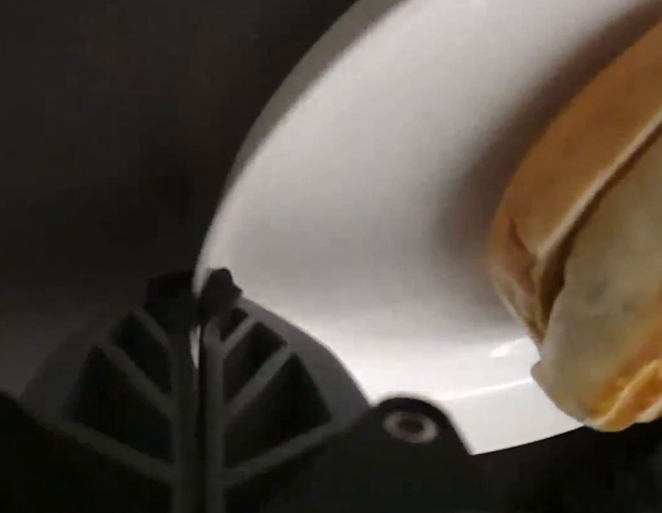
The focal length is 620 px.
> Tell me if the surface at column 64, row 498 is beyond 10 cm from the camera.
nope
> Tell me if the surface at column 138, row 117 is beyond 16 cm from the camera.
nope
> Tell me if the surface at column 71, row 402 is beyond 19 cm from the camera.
nope
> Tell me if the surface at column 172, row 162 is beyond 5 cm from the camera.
yep
